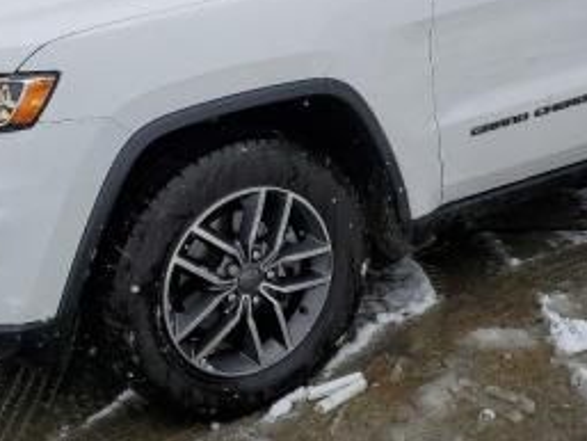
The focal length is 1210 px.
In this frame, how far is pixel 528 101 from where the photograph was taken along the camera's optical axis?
3.58 m

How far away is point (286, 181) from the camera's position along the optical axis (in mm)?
3191

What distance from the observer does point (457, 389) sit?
3414 millimetres

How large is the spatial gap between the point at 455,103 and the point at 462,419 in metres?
0.88

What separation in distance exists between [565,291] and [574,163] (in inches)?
17.1

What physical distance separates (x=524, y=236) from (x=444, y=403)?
49.5 inches

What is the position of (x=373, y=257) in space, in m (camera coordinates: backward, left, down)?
(-3.72, -0.25, 0.11)

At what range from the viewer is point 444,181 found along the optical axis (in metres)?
3.49

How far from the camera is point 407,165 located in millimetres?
3394

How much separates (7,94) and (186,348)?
82 centimetres

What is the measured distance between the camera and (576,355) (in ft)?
11.6

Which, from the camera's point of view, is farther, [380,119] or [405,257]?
[405,257]

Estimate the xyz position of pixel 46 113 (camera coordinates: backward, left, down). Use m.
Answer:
(-2.83, 0.57, -0.25)

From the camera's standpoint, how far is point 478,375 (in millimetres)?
3476

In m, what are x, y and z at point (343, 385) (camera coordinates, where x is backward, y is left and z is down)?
(-3.45, -0.14, 0.46)

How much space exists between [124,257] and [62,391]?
0.74 metres

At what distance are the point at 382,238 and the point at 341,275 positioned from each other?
0.25 metres

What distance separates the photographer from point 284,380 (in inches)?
133

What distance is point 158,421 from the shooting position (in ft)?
11.1
